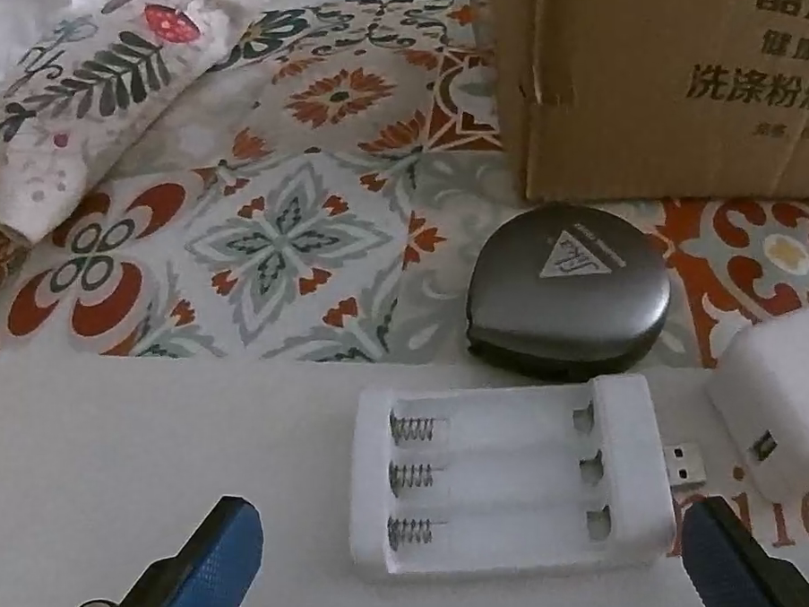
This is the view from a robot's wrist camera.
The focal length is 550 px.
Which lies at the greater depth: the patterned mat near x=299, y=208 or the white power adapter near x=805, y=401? patterned mat
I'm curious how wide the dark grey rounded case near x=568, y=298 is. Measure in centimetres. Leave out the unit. 5.4
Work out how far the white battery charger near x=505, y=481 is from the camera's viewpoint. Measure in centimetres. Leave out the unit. 13.2
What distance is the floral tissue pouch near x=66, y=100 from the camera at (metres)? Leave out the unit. 0.181
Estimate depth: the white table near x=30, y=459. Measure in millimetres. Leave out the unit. 141
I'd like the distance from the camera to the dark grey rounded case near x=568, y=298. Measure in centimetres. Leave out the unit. 13.7
